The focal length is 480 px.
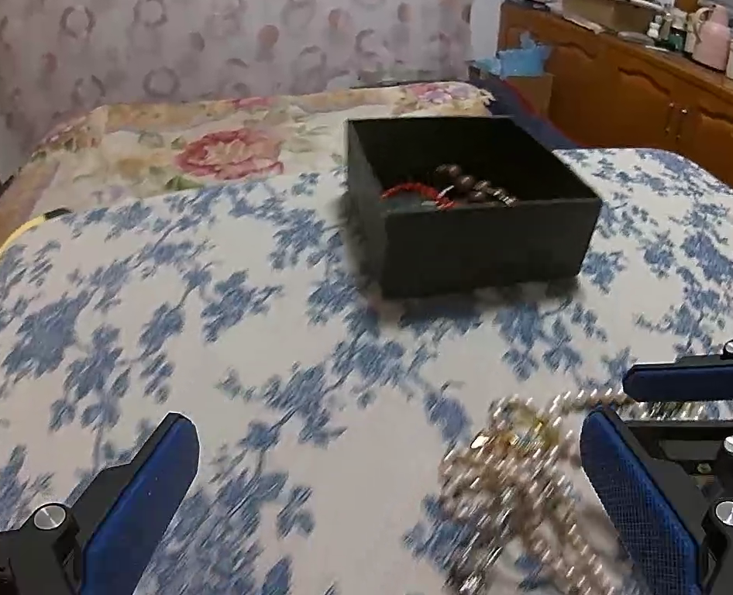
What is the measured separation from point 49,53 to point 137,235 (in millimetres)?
1924

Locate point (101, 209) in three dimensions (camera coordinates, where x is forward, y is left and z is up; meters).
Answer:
(0.333, 0.211, 0.068)

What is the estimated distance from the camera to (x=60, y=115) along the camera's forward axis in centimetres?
167.2

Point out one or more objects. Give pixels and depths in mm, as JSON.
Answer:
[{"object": "cluttered wooden sideboard", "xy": [663, 64], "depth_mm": 1217}, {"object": "open black box", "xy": [469, 227], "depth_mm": 237}]

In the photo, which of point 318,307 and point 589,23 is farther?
point 589,23

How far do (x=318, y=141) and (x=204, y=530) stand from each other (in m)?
1.044

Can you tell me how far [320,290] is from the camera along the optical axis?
26.8 cm

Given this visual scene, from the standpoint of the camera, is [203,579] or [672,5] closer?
[203,579]

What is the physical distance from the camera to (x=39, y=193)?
2.738 feet

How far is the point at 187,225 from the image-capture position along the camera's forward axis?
12.47 inches

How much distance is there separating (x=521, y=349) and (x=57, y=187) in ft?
3.333

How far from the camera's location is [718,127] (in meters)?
1.082

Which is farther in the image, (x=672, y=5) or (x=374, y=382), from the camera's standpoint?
(x=672, y=5)

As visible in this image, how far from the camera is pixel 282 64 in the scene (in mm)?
1881

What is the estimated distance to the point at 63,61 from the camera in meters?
1.530

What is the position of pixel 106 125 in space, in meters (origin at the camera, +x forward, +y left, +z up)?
(1.087, 0.706, 0.452)

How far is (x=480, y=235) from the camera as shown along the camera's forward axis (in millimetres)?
241

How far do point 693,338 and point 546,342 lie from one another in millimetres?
101
